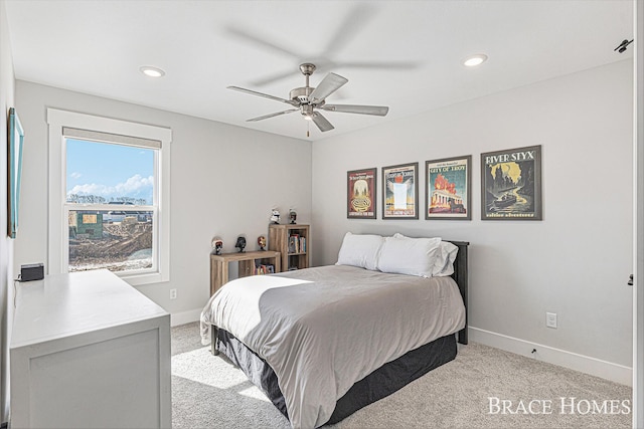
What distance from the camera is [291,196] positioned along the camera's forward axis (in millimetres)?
4988

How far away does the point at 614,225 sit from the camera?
255cm

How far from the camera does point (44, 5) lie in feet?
6.15

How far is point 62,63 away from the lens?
2596 mm

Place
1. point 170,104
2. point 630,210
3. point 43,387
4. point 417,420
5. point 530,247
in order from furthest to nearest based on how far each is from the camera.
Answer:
point 170,104, point 530,247, point 630,210, point 417,420, point 43,387

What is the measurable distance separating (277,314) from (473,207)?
2310mm

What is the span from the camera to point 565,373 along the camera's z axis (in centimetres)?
267

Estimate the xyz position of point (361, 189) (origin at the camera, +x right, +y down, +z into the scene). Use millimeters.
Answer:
(544, -344, 4480)

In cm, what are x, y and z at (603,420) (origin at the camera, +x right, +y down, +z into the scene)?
(177, 130, 207)

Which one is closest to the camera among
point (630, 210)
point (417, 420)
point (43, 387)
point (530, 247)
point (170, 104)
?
point (43, 387)

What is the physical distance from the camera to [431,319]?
2.77m

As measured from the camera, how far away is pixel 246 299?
2.51 meters

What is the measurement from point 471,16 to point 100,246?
3.84 meters

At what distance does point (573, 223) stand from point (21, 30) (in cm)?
430

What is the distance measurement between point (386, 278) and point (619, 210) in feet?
6.15

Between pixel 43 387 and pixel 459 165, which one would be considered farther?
pixel 459 165

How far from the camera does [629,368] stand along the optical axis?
97.6 inches

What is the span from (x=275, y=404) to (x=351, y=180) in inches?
121

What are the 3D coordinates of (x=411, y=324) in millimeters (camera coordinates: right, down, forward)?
(703, 866, 2586)

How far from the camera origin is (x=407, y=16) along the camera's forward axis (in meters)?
1.96

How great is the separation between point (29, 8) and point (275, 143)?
10.0 feet

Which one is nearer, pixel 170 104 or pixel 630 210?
pixel 630 210

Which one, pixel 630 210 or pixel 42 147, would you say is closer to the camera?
pixel 630 210
